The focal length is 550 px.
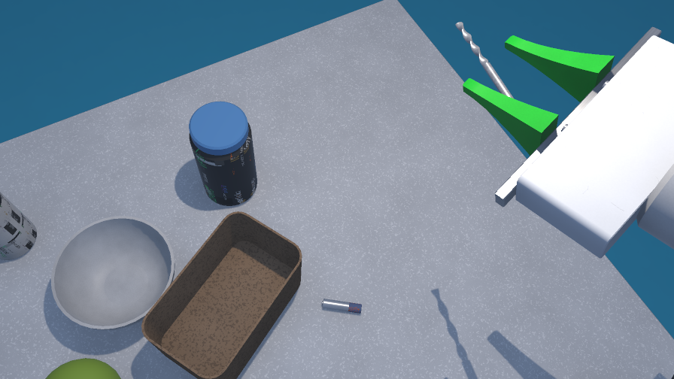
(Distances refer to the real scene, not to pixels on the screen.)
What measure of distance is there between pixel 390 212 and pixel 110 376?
358mm

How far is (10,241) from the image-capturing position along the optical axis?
1.929 feet

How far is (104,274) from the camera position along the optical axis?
2.018ft

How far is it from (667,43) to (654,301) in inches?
48.10

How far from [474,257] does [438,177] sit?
11.5cm

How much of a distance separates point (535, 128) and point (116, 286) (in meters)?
0.498

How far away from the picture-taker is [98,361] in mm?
532

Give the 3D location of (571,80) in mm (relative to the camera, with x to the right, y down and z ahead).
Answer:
(133, -62, 310)

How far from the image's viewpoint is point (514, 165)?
72.8 cm

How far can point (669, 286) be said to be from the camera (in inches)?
52.19

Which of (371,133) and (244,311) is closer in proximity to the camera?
(244,311)

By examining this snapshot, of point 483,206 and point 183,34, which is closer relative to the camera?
point 483,206

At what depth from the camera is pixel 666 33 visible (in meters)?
1.723

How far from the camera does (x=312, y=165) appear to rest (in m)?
0.705

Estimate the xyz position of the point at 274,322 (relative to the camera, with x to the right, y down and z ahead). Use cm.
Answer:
(-7.0, 14.8, 60.5)

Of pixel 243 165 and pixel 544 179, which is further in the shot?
pixel 243 165

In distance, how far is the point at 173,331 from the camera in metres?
0.594
